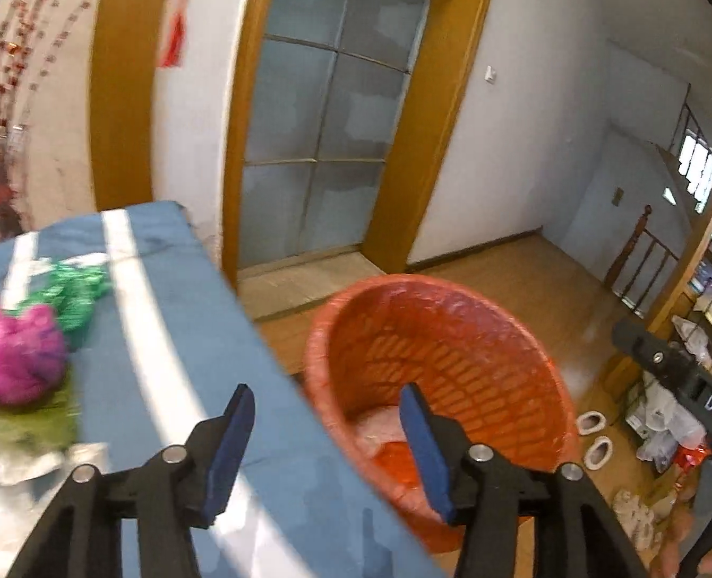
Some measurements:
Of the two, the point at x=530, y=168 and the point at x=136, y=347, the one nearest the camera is the point at x=136, y=347.
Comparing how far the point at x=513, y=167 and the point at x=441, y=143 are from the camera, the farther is the point at x=513, y=167.
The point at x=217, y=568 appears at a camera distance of 0.1 metres.
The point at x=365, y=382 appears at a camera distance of 0.4 metres.
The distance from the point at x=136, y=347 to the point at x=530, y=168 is 2.8 metres.
